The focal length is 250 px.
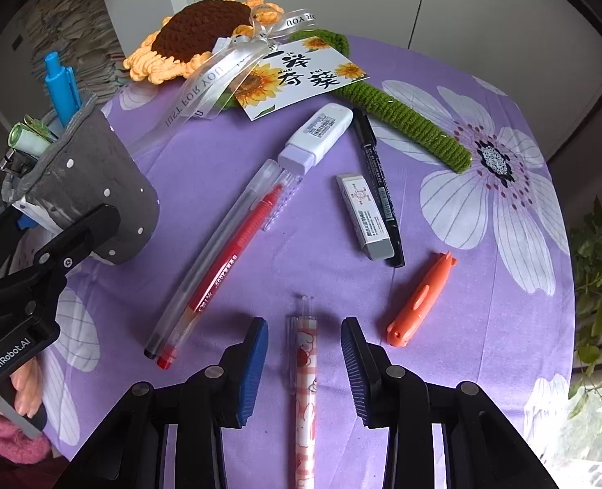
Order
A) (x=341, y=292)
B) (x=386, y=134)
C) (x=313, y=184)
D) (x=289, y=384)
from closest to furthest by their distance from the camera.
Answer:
(x=289, y=384)
(x=341, y=292)
(x=313, y=184)
(x=386, y=134)

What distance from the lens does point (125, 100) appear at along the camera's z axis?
0.755 ft

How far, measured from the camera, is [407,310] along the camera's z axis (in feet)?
0.41

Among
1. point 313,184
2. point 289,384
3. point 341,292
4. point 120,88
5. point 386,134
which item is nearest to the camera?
point 289,384

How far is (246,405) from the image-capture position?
70mm

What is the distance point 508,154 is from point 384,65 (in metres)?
0.18

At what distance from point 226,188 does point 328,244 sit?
3.12 inches

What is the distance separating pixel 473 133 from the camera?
0.20 meters

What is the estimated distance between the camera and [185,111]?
6.79 inches

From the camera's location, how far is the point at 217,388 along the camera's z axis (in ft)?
0.23

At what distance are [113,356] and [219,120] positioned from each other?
201 millimetres

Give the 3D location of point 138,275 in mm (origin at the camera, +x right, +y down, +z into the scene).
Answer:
(-106, 19, 140)

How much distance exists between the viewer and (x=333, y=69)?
0.18m

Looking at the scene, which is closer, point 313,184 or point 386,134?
point 313,184

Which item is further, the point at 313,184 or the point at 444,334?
the point at 313,184

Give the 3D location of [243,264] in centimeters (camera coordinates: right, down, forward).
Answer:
(-3.3, 1.1, 14.4)

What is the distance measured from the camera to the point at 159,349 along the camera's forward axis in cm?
11.8

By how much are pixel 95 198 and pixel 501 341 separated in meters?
0.26

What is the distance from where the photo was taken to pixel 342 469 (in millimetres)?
96

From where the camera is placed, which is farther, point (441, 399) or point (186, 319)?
point (186, 319)

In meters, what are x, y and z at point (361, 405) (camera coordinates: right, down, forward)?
(0.021, 0.056, 0.074)

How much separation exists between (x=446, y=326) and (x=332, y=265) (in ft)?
0.26

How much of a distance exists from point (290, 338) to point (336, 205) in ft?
0.28
